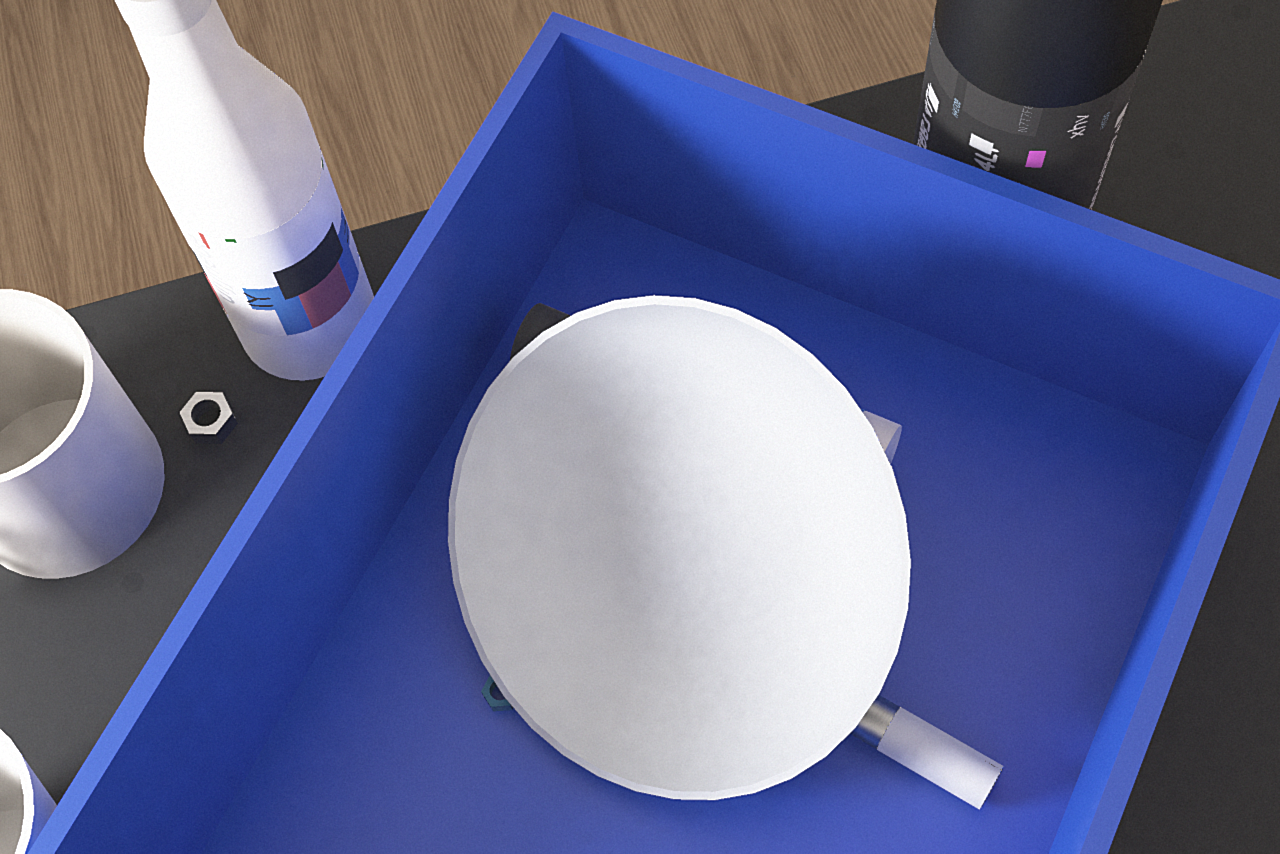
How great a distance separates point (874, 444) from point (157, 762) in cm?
26.4

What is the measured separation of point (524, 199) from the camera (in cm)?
71.5

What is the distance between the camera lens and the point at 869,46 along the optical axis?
1.838 meters

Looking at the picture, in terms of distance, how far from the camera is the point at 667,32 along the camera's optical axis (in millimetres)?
1857

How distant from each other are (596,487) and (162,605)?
183 mm

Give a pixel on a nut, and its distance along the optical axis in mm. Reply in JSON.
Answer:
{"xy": [199, 409], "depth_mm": 746}

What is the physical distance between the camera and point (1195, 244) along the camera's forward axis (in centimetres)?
76.4

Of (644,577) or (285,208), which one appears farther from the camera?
(644,577)

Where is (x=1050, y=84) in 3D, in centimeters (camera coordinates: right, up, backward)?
(14.0, 11.7, -60.6)

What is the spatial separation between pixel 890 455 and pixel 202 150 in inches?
11.23

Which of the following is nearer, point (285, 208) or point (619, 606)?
point (285, 208)

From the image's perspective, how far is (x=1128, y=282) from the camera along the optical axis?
649 mm

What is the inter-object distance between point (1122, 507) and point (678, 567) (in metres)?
0.182

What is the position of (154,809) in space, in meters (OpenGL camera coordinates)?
(-0.167, -0.132, -0.611)

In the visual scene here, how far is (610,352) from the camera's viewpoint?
664 millimetres

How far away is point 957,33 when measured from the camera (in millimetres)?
613

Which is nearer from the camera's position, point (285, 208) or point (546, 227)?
point (285, 208)

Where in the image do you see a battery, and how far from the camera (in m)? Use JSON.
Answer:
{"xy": [928, 751], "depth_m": 0.654}

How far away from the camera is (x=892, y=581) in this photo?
621mm
